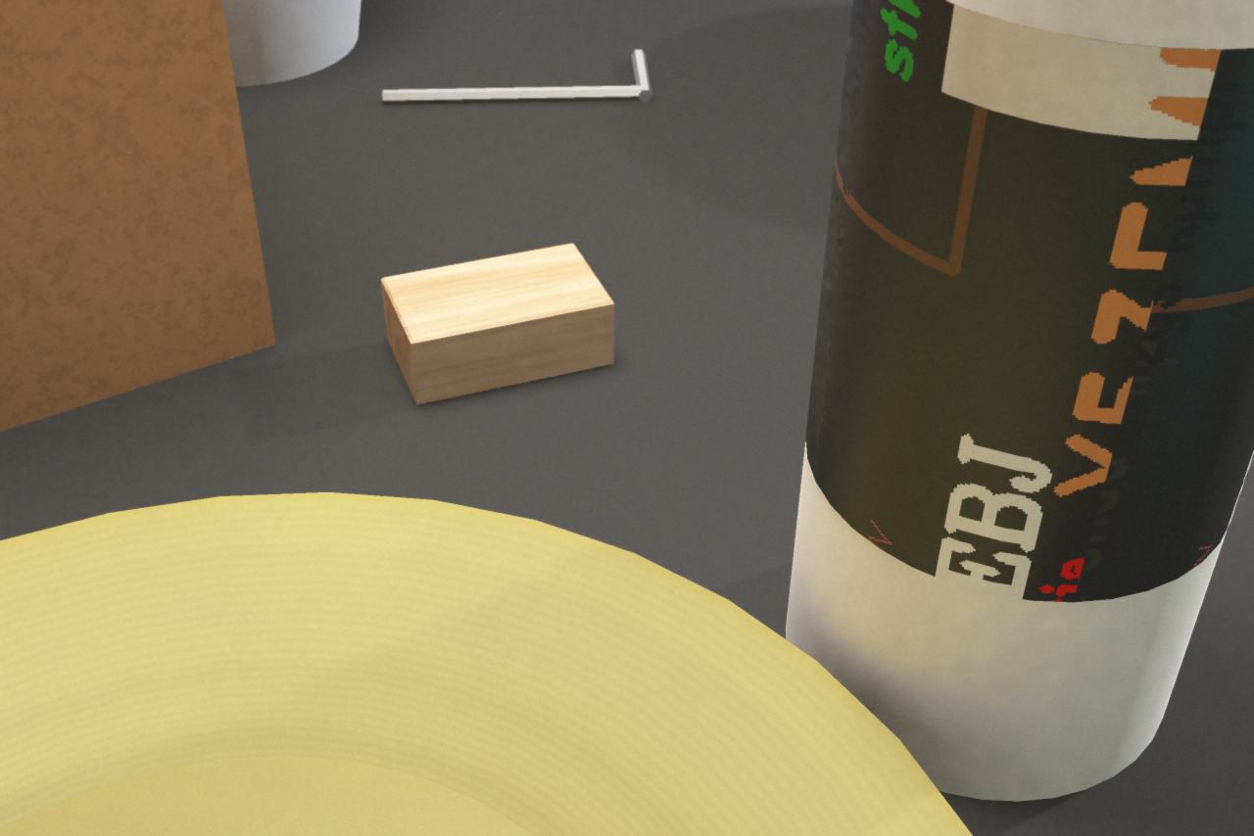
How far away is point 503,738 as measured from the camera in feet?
0.702

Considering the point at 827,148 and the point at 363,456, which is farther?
the point at 827,148

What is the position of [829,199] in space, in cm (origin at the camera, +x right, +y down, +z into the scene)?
(4.8, -5.2, 35.6)

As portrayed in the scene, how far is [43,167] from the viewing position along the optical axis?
0.259 meters

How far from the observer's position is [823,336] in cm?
20.0

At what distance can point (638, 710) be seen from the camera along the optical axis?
21.3 centimetres

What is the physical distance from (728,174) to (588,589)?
6.54 inches

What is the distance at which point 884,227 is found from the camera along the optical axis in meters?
0.176

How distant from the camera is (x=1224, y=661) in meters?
0.238

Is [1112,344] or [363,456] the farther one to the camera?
[363,456]

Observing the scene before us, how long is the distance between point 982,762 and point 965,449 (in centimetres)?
5.5

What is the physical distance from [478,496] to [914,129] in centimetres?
12.7

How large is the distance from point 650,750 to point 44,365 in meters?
0.144

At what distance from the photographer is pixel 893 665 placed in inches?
8.17

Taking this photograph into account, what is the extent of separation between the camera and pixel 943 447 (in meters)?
0.183

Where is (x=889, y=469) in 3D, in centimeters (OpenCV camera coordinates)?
(3.4, 0.7, 19.1)

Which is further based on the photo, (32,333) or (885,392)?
(32,333)

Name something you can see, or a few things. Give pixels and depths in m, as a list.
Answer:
- hex key (530, 92): 0.394 m
